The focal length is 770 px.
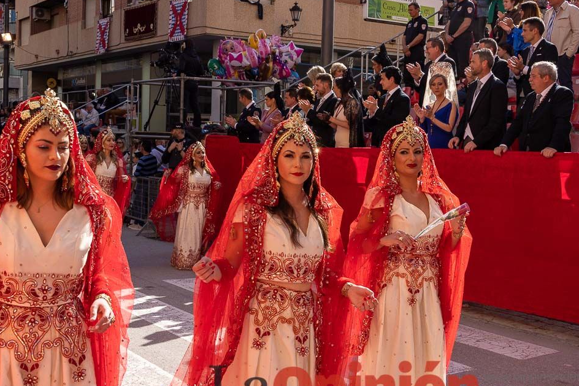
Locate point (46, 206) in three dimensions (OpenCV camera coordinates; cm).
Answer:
(-109, 6, 343)

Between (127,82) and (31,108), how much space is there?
24452mm

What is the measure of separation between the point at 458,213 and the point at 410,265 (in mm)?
461

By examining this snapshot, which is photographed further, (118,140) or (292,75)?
(292,75)

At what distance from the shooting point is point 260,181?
4228 millimetres

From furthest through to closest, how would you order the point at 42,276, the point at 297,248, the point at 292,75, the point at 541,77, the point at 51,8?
the point at 51,8, the point at 292,75, the point at 541,77, the point at 297,248, the point at 42,276

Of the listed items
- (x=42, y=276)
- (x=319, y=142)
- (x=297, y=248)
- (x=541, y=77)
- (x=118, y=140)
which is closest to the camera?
(x=42, y=276)

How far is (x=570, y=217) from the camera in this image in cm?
717

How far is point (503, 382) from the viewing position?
228 inches

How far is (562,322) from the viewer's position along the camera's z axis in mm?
7769

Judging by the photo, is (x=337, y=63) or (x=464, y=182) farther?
(x=337, y=63)

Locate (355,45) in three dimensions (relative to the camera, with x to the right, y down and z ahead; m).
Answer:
(2.11, -4.72, 24.56)

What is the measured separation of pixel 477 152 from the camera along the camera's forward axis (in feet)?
26.5

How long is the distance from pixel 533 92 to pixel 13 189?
5.80 metres

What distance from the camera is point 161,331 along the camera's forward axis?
7203 millimetres

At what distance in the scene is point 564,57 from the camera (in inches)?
405

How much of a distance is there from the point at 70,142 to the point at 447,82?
19.7ft

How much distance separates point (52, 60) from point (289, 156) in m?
29.8

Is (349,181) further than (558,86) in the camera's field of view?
Yes

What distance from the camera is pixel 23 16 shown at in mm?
35036

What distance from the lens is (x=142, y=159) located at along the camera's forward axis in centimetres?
1566

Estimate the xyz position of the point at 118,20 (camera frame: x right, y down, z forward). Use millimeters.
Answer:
(-5904, -5956, 26286)

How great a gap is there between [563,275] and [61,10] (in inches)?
1151
